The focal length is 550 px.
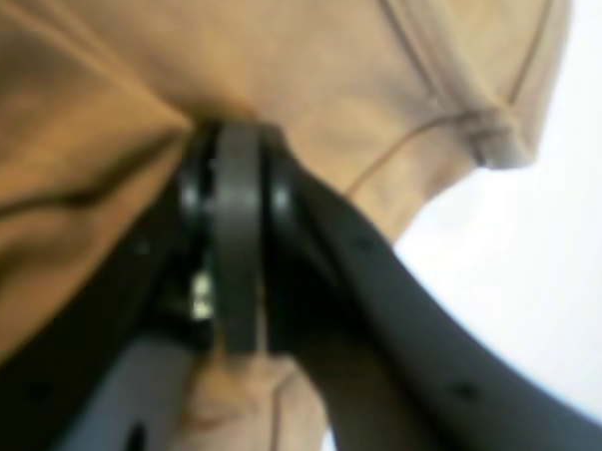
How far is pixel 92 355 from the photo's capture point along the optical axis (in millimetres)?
62

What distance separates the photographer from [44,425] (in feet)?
0.172

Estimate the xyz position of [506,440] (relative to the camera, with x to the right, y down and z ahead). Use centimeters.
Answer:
(1.9, 2.0, 5.5)

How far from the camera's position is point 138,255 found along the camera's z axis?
0.079 meters

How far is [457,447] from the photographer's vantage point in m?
0.056

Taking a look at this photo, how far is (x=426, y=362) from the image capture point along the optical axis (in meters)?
0.064

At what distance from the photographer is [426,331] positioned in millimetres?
68

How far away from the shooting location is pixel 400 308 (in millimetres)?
72

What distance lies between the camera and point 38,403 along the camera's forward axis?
55 mm

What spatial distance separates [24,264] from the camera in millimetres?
108
